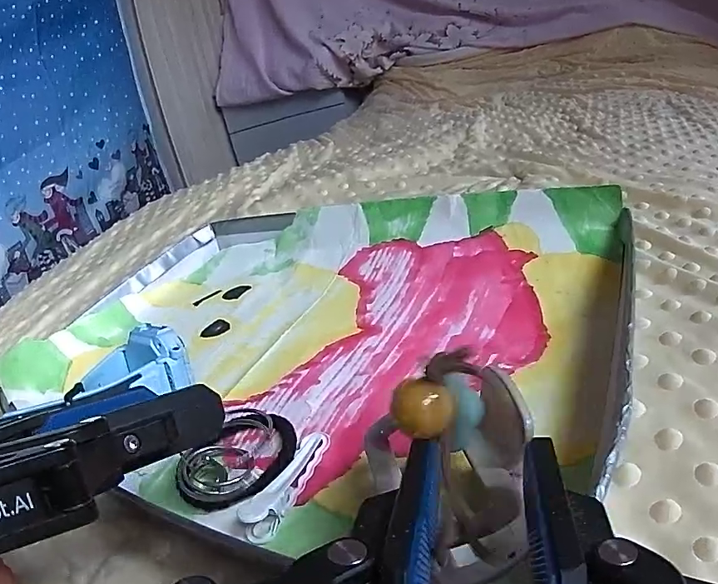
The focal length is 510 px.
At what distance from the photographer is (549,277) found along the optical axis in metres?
0.267

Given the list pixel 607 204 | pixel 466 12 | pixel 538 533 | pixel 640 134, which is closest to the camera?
pixel 538 533

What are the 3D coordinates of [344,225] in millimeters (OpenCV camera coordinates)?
(-11, -48, 373)

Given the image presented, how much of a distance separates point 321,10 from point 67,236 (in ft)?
2.900

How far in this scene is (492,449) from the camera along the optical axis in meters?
0.132

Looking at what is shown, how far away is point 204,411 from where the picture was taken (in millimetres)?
155

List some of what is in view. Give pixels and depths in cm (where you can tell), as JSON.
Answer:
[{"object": "clear box", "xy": [495, 429]}, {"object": "amber bead", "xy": [422, 406], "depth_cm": 13.6}]

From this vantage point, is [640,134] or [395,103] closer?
[640,134]

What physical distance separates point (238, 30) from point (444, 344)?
146.3 cm

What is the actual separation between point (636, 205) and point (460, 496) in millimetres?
284

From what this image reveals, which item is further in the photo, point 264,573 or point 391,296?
point 391,296

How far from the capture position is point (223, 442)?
22.5cm

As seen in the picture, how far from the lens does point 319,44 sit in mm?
1248

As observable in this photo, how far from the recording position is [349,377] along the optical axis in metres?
0.247

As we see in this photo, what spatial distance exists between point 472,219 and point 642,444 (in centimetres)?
19.3

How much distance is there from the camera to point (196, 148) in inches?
55.91

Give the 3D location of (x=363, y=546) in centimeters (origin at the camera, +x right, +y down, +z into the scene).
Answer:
(-0.1, 4.2, 7.8)

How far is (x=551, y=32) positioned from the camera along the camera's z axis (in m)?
0.992
